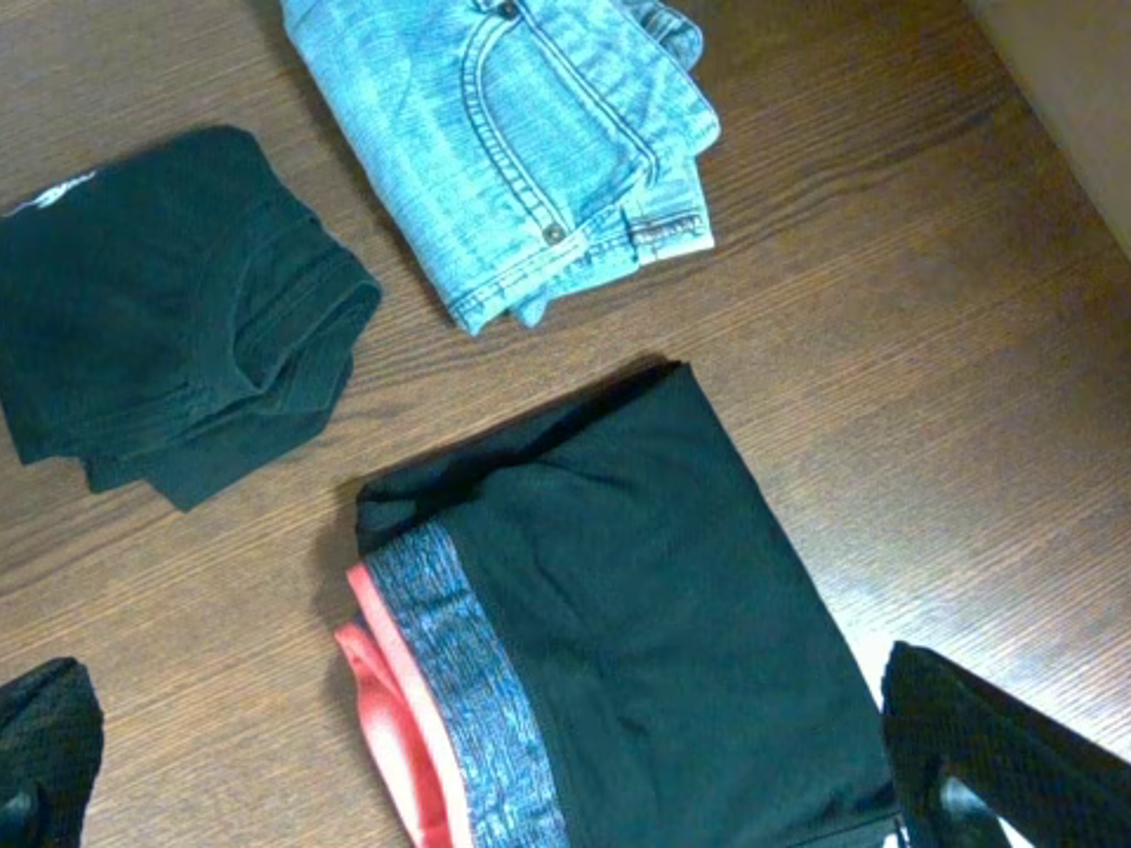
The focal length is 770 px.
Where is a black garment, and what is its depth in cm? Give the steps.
Position in the image: (170, 297)
Edge pixels: (3, 402), (342, 248)
Size in the image = √((342 − 3)² + (402 − 248)²) = 372 px
Physical size ≈ 16.2 cm
Depth = focal length × physical size ÷ size in the image = 770 × 16.2 ÷ 372 = 33.5 cm
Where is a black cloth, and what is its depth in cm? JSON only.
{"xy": [672, 644], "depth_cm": 33.0}
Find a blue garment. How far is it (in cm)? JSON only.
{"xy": [526, 116], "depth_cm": 35.0}
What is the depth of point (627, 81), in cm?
34.5
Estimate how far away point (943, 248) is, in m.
0.390
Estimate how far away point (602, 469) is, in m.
0.344
